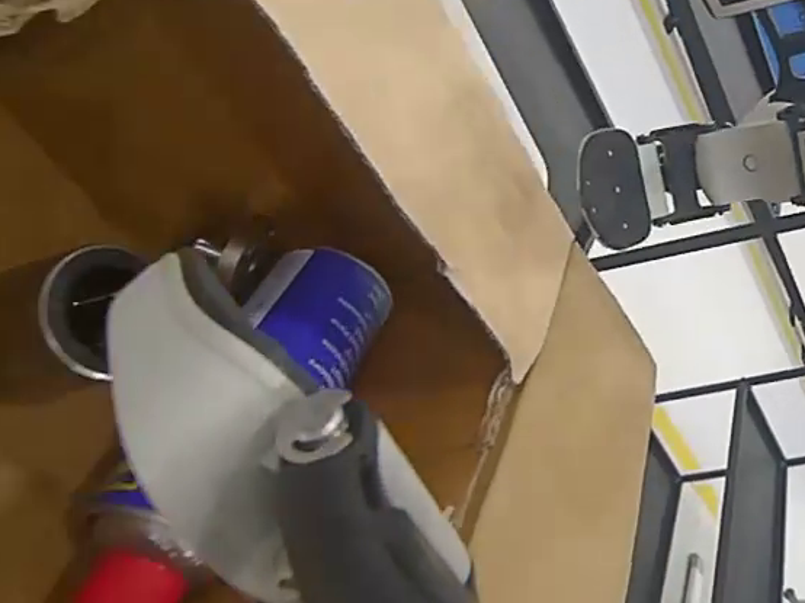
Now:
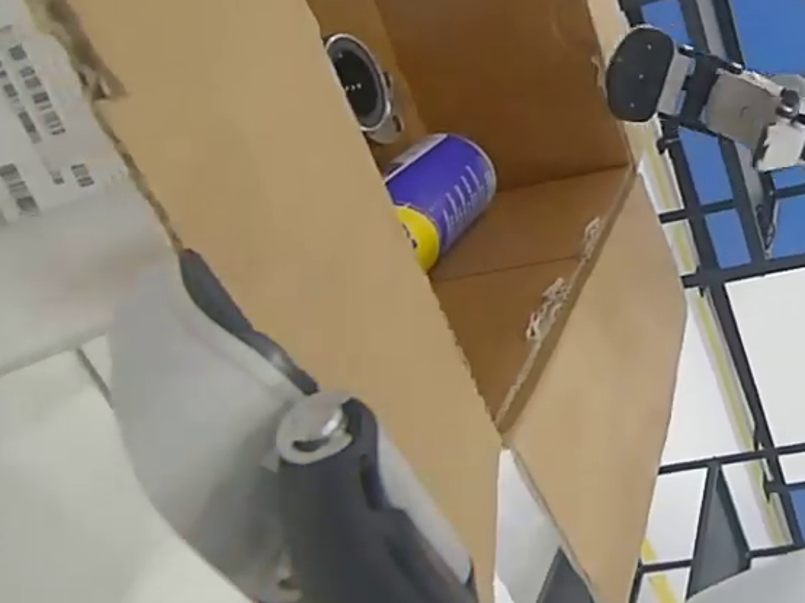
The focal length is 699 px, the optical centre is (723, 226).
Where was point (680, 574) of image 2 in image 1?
[721, 485]
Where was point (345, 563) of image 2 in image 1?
on the gripper
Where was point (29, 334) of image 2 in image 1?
out of view
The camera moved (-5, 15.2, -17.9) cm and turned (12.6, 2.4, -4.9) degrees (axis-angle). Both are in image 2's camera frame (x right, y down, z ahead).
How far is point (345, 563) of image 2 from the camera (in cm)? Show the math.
Same point in image 1: it moves with the camera, so can't triangulate
Depth ≈ 6.5 cm
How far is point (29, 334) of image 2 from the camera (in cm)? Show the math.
Same point in image 1: out of view, so can't triangulate
Depth ≈ 24.2 cm
